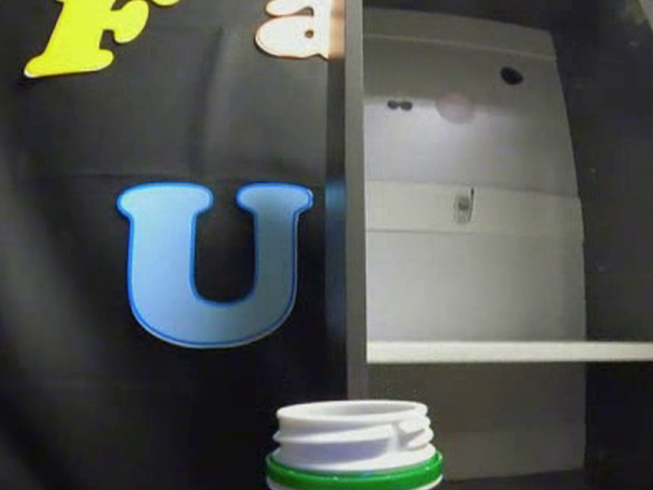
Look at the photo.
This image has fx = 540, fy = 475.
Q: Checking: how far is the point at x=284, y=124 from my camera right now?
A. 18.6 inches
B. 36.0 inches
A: B. 36.0 inches
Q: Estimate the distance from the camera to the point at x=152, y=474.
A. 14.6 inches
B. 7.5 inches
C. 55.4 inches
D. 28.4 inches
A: D. 28.4 inches
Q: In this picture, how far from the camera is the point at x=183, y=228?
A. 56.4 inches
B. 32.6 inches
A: B. 32.6 inches
